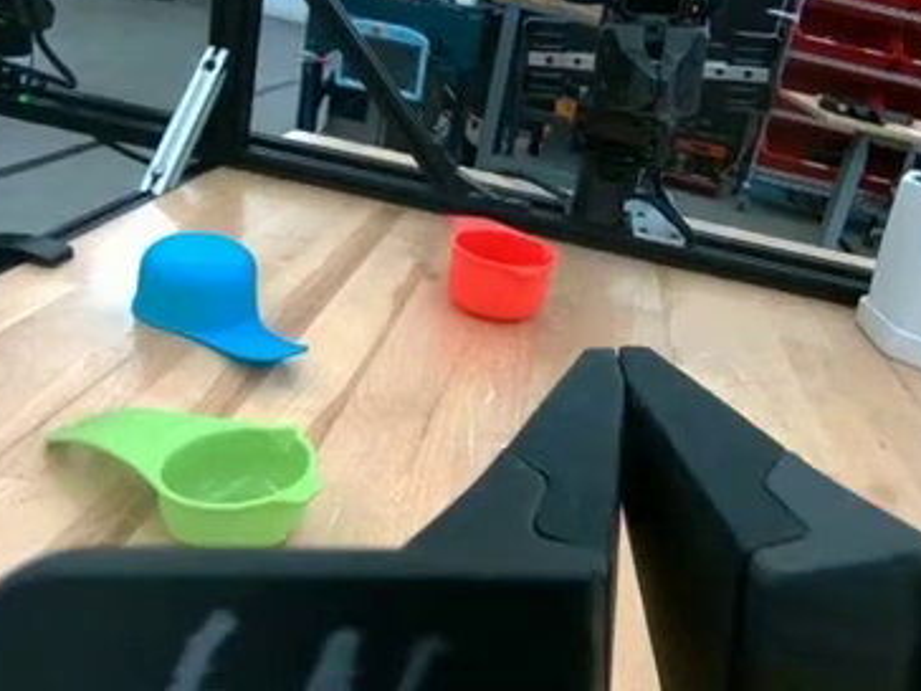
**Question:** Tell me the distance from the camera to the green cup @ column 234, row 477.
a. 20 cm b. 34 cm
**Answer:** b

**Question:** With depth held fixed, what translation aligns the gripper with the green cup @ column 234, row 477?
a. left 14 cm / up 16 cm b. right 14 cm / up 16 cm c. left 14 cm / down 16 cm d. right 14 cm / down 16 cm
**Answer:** c

